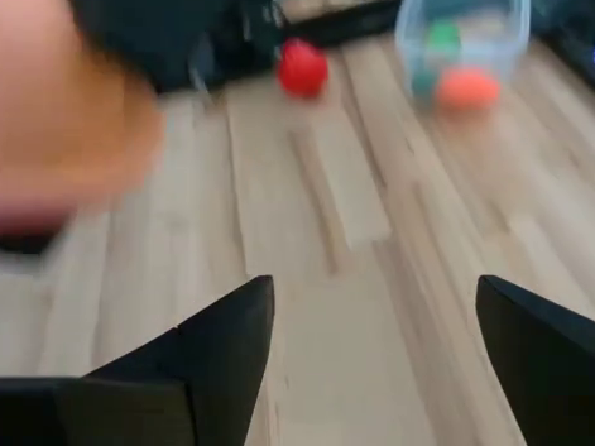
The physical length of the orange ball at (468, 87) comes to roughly 2.4 inches.
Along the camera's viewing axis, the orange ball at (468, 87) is 16.3 inches out.
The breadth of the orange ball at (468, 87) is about 1.7 inches.
